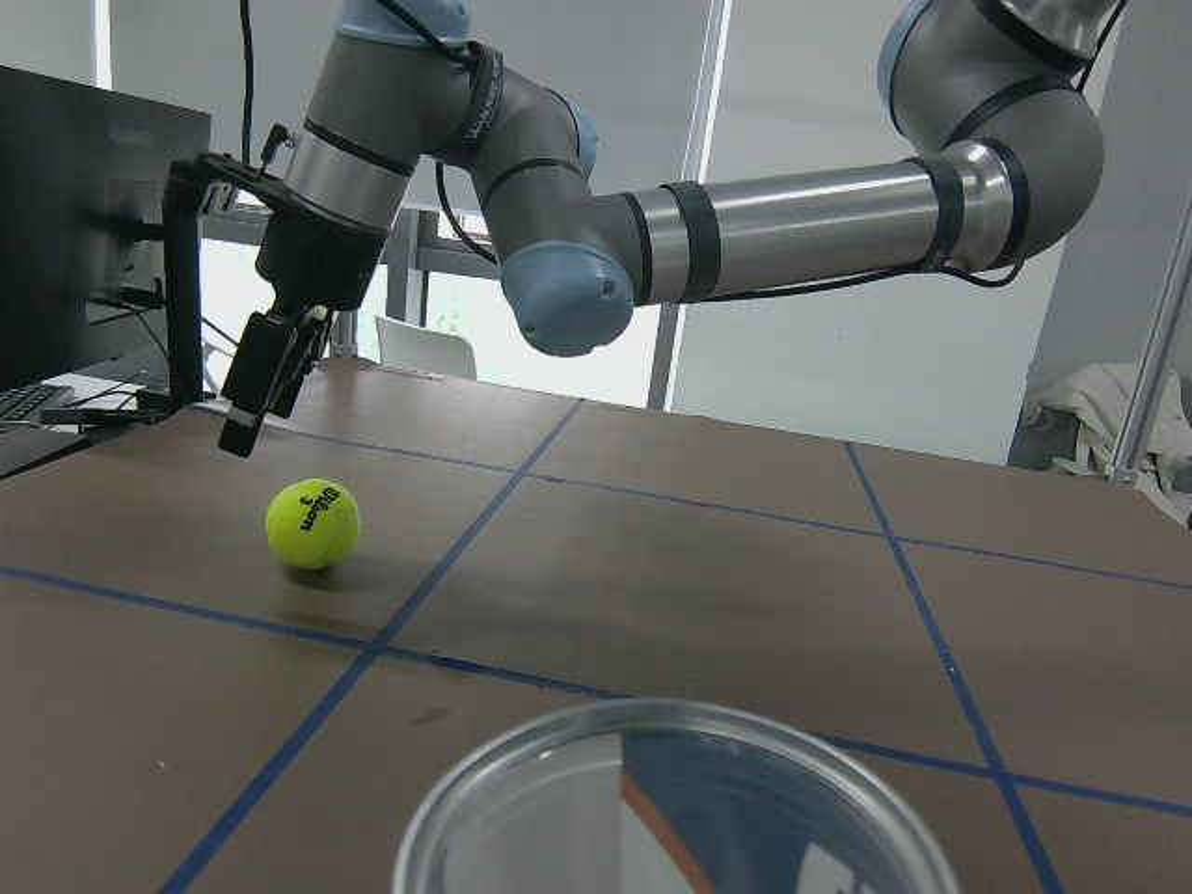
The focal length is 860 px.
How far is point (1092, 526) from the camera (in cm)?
103.1
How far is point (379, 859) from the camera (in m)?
0.395
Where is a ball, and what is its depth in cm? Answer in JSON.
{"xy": [311, 520], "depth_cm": 63.4}
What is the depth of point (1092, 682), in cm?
65.1
